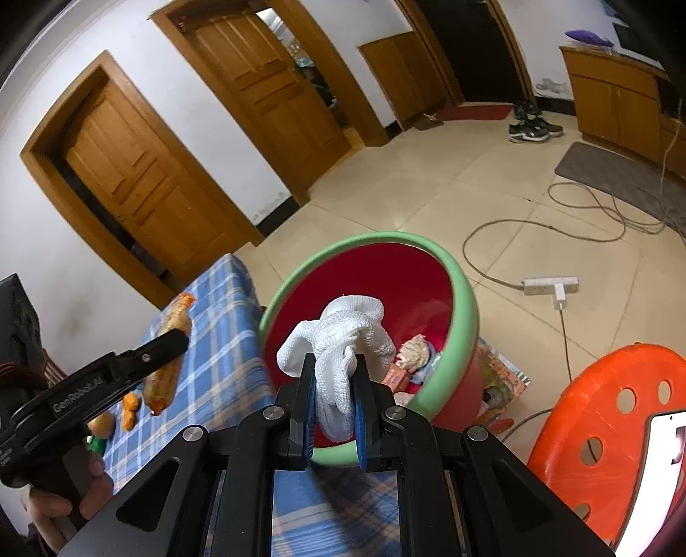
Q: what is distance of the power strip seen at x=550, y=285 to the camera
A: about 57.7 centimetres
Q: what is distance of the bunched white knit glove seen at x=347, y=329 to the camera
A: about 11.4 centimetres
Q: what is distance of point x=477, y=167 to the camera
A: about 116.0 centimetres
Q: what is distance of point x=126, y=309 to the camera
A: about 156.2 centimetres
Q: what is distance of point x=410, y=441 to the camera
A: about 6.4 centimetres
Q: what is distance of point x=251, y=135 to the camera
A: about 151.2 centimetres
